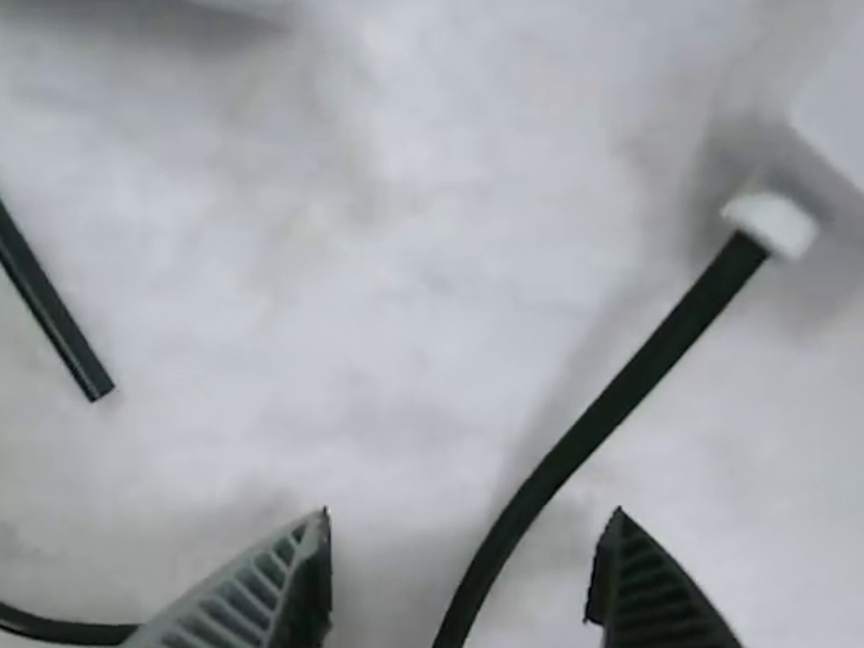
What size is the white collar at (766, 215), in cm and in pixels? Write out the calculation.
Real size: about 1.2 cm
Edge pixels: (739, 194), (808, 249)
Size in pixels = sqrt((808 - 739)^2 + (249 - 194)^2) = 88 px
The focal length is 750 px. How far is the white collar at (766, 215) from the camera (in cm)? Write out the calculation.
Distance from the camera = focal length * real size / size in pixels = 750 * 1.2 / 88 = 10.2 cm
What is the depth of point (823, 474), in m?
0.121
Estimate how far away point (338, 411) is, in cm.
12.5
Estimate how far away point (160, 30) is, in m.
0.108
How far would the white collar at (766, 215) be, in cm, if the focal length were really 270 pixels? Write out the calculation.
Distance from the camera = focal length * real size / size in pixels = 270 * 1.2 / 88 = 3.7 cm
